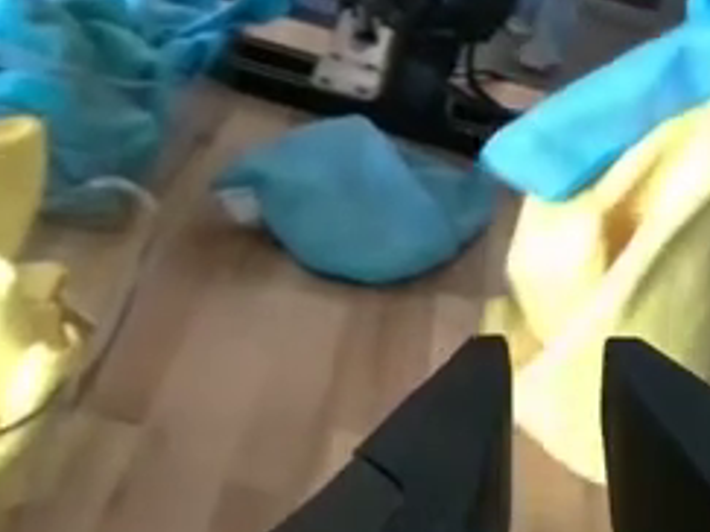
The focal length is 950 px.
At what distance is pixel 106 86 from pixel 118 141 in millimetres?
33

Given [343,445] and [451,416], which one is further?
[343,445]

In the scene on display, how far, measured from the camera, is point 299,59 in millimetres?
818

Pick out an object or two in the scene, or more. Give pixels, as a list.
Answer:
- yellow towel (647, 276)

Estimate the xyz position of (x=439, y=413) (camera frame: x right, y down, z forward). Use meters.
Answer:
(0.008, 0.013, 0.083)

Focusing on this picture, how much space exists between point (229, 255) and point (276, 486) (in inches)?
7.16

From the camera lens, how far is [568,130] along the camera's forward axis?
1.449ft

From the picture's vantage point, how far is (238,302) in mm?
561

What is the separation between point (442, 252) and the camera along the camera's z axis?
619 mm

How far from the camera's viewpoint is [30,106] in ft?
1.79

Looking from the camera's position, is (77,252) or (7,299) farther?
(77,252)

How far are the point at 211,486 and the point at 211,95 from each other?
40.1 cm

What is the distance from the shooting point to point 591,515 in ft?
1.56

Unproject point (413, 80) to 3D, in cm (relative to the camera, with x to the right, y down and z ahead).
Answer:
(4.9, -15.0, 75.9)

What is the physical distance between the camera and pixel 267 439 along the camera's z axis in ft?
1.56

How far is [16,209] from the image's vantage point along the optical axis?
43.5 cm

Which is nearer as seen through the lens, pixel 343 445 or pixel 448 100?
pixel 343 445

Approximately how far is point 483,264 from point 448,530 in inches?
23.29
